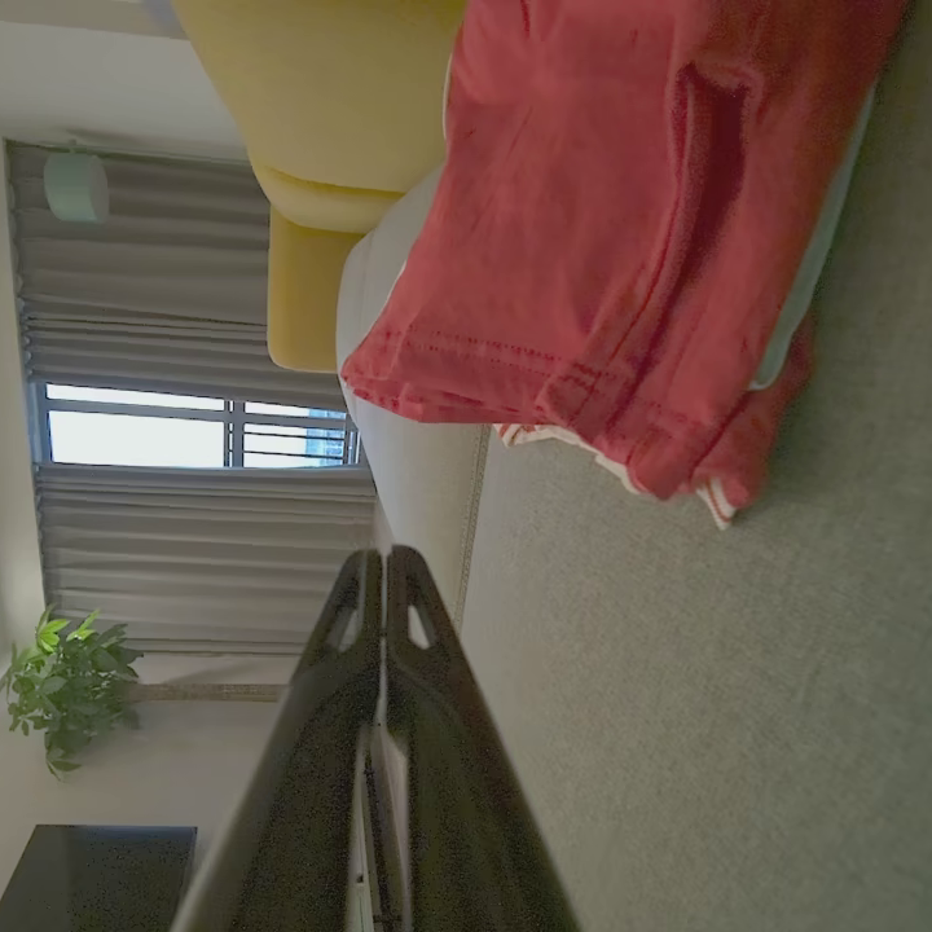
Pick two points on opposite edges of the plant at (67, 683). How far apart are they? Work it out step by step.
Physical size ≈ 70.3 cm
Edges: (11, 722), (124, 646)
Size in the image = √((124 − 11)² + (722 − 646)²) = 136 px
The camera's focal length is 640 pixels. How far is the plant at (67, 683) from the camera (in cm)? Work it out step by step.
Depth = focal length × physical size ÷ size in the image = 640 × 70.3 ÷ 136 = 330.8 cm
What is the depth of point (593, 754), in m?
0.231
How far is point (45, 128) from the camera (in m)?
2.780
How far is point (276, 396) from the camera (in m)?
3.727
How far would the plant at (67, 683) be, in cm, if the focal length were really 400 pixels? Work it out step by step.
Depth = focal length × physical size ÷ size in the image = 400 × 70.3 ÷ 136 = 206.8 cm
